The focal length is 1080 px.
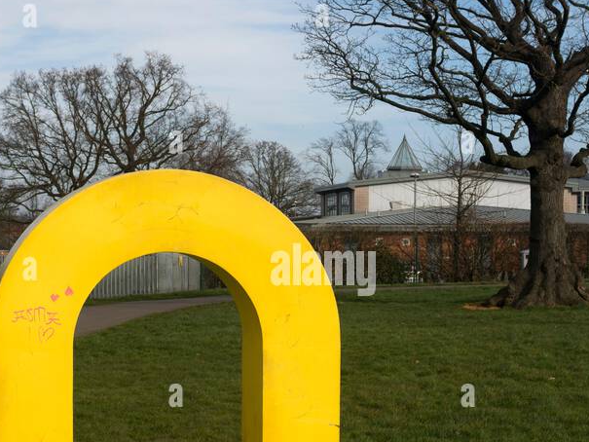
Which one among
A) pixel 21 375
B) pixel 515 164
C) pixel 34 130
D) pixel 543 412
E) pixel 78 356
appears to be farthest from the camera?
pixel 34 130

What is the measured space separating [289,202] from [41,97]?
22.7 metres

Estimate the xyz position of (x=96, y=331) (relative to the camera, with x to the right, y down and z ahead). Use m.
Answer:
(-3.60, 2.01, 19.72)

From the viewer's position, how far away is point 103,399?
12.8 m

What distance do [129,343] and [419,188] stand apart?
52.6 m

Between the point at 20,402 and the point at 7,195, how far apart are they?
51425 millimetres

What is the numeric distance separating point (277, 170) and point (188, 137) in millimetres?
21548

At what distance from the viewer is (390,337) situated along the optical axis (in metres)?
16.8

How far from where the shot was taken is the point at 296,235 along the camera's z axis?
5.98m

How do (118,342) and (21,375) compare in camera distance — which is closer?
(21,375)

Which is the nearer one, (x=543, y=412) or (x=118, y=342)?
(x=543, y=412)

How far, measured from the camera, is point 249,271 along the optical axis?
5851mm

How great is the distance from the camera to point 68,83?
5633cm

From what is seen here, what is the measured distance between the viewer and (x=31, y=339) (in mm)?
5447

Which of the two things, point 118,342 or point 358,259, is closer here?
point 118,342

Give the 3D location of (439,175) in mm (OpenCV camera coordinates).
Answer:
(7293, -2258, 54668)

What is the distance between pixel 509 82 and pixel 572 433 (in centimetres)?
1529

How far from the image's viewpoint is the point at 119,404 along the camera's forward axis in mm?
12467

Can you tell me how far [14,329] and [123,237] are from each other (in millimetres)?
733

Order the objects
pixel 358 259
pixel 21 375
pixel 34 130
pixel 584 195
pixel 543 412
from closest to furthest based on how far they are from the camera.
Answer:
pixel 21 375 < pixel 543 412 < pixel 358 259 < pixel 34 130 < pixel 584 195

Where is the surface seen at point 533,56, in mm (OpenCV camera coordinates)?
(4923, -3370, 22601)

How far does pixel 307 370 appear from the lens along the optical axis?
592 centimetres

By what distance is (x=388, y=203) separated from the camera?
68.8 m
